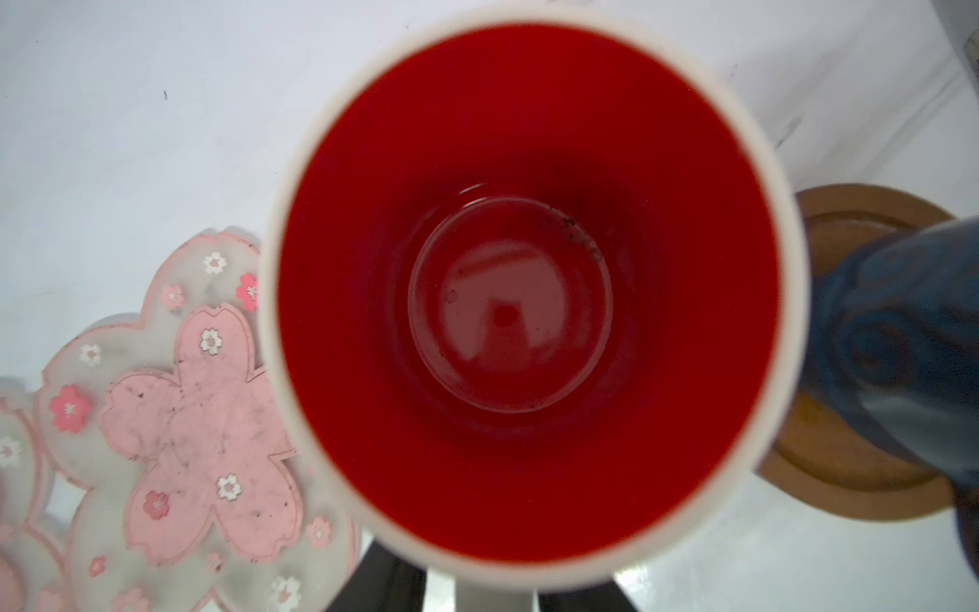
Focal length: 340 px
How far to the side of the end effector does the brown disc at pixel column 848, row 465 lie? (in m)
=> Right by 0.130 meters.
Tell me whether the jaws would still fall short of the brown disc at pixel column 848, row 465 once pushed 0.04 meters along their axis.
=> No.
